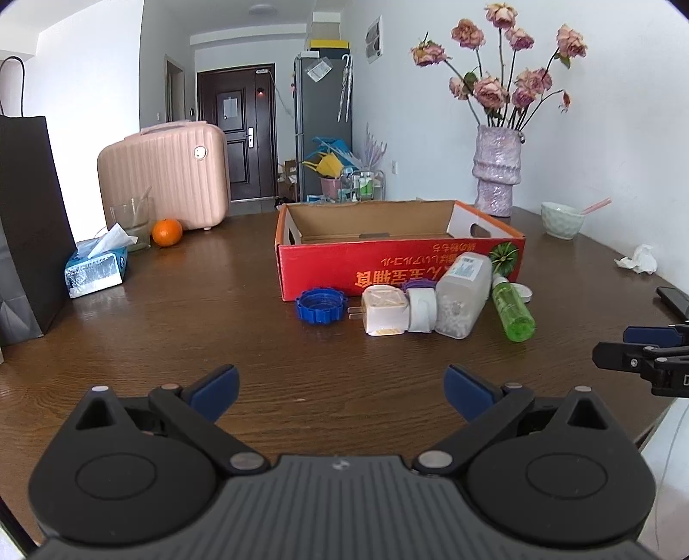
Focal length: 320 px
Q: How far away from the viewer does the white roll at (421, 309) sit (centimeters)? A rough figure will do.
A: 30 cm.
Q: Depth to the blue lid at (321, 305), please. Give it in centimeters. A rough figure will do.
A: 34 cm.
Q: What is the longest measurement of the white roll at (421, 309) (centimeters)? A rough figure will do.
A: 4 cm.
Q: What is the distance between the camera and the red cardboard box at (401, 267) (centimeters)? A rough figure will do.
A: 38 cm.
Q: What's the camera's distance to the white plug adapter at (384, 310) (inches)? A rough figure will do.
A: 12 in.
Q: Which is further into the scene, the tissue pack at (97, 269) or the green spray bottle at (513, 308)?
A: The tissue pack.
